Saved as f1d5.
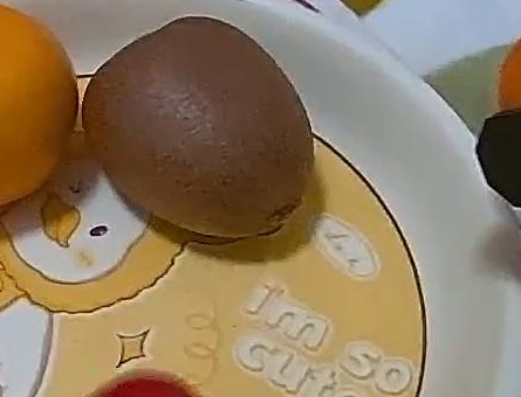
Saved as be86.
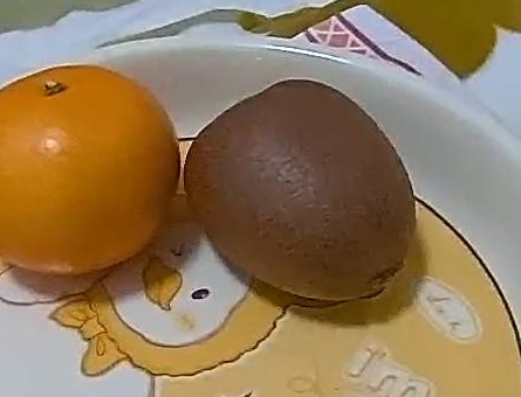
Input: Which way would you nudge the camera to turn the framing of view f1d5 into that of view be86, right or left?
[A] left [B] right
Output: [A] left
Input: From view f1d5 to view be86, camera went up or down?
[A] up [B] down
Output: [A] up
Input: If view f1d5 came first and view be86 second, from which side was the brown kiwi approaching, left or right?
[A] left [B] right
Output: [A] left
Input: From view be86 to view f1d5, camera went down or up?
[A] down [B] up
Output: [A] down
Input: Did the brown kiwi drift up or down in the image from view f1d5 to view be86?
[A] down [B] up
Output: [A] down
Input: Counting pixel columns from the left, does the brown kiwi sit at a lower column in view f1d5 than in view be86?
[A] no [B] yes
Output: [B] yes
